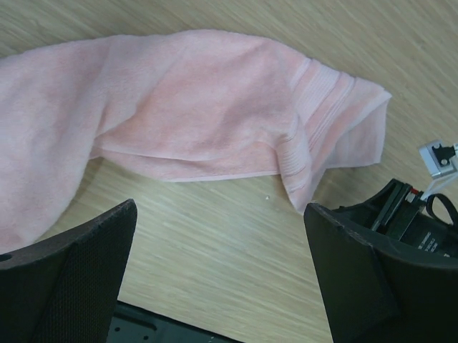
1. so is the towel at pixel <199, 105> left of the tool tip or what
Answer yes or no.
Yes
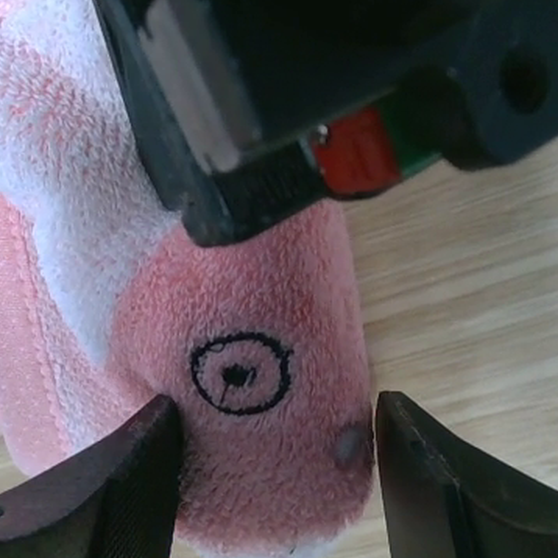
2. so is the towel at pixel <86, 309> left of the tool tip or what
Answer yes or no.
Yes
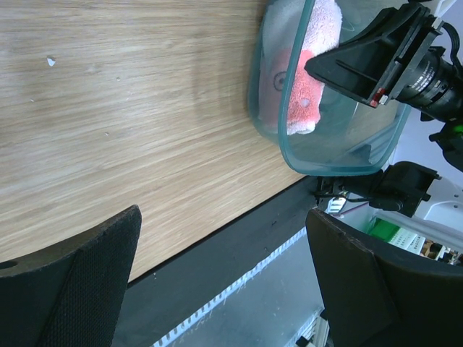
3. so is the towel at pixel <282, 18> left of the tool tip or what
Answer yes or no.
No
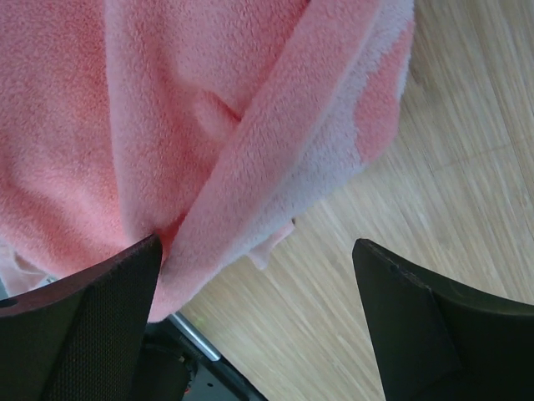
4. so is the towel at pixel <192, 121> left of the tool tip or what
Answer yes or no.
Yes
